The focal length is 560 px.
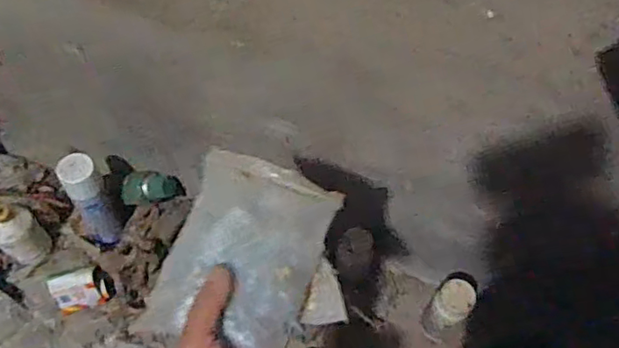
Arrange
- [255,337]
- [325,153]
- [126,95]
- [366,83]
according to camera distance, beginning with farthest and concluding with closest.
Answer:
1. [126,95]
2. [325,153]
3. [366,83]
4. [255,337]

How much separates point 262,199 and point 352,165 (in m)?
0.30

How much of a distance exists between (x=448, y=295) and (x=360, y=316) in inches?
6.40

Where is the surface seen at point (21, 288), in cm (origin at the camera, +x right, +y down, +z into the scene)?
(-45.9, 18.3, 88.7)

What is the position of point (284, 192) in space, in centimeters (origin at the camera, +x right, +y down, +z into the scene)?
(-2.0, 1.5, 44.2)

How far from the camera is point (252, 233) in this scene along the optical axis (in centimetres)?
40.8

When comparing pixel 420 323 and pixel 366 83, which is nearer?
pixel 366 83

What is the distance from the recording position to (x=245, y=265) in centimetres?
39.7

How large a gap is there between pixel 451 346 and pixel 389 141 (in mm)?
401

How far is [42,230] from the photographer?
0.94 metres

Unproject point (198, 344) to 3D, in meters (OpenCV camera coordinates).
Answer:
(-0.072, 0.110, 0.357)

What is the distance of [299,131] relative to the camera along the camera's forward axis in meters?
0.68

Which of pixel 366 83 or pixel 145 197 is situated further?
pixel 145 197

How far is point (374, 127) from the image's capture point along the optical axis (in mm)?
653

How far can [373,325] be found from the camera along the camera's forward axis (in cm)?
88.2

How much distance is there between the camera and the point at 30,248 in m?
0.93

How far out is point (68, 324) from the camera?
86.7 cm

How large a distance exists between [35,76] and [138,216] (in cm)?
27.1

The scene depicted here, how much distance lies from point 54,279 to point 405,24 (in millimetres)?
659

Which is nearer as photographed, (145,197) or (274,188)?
(274,188)

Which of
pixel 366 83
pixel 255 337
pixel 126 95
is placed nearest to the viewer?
pixel 255 337

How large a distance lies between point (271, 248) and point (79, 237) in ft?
2.14

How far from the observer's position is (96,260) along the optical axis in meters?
0.89
